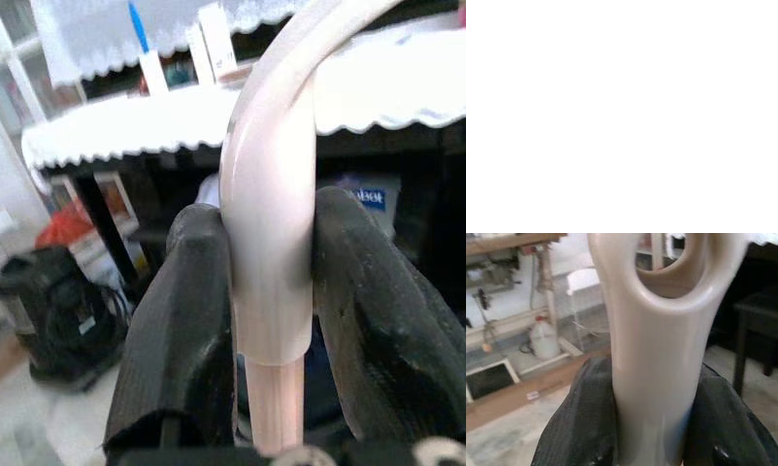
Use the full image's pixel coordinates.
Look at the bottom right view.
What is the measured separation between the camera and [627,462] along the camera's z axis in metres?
0.08

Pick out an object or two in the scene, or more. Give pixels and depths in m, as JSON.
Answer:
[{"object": "broom handle", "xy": [659, 356], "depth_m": 0.061}]

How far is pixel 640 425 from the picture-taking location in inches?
2.78

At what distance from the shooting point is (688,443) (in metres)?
0.08

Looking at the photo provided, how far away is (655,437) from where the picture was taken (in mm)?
73

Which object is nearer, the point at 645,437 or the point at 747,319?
the point at 645,437

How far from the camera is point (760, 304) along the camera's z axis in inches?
37.08

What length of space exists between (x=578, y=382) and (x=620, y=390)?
1.5 cm

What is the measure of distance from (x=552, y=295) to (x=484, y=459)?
0.85m

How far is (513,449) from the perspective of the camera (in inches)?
43.15

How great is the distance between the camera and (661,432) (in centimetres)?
7.2

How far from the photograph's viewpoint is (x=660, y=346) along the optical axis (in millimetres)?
59

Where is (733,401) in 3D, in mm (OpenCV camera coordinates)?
(27, 13, 72)

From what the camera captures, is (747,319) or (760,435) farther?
(747,319)

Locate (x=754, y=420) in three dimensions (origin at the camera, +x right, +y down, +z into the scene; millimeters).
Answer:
(31, 16, 68)

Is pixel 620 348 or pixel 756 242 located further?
pixel 756 242
